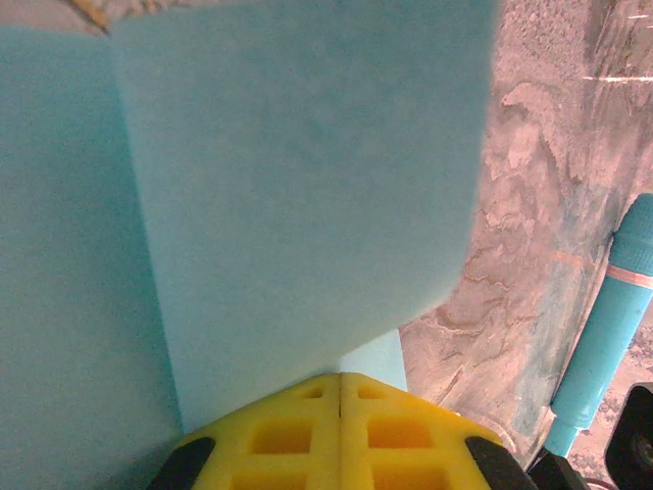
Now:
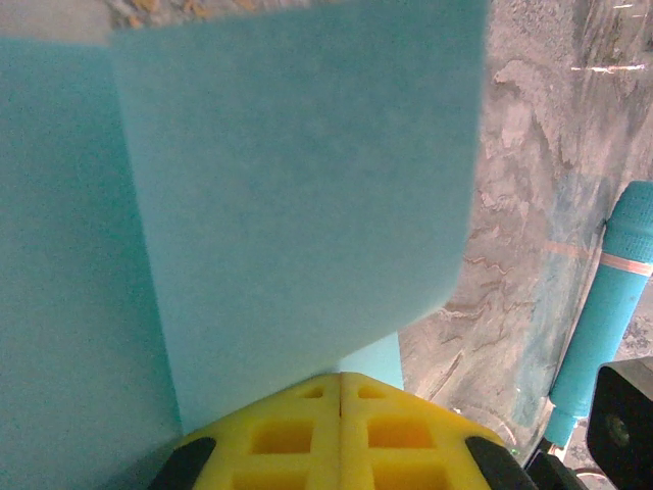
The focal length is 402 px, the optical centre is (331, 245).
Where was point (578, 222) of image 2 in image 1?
[584, 235]
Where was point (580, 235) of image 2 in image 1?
[586, 247]
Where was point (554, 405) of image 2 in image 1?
[555, 415]
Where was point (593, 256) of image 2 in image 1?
[599, 268]
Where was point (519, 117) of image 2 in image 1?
[527, 138]
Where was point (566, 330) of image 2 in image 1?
[570, 341]
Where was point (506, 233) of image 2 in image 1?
[510, 250]
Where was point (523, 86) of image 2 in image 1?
[531, 107]
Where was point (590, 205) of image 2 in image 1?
[597, 218]
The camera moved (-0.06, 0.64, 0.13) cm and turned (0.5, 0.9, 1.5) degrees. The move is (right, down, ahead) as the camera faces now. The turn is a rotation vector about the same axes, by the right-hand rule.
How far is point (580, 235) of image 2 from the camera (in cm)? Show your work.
Same point in image 1: (586, 247)
Lens distortion: small
With the camera's turn undone = (586, 247) rotated by (-0.5, -0.9, -1.5) degrees = (577, 244)
Shift in y = 244 - 235 = 9 px, too small to triangulate
Depth: about 26.5 cm
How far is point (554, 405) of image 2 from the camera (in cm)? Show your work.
Same point in image 1: (555, 415)
Lens distortion: small
With the camera's turn undone = (555, 415) rotated by (-0.5, -0.9, -1.5) degrees = (552, 412)
Shift in y = 412 - 405 = 7 px, too small to triangulate
Depth: about 36.1 cm
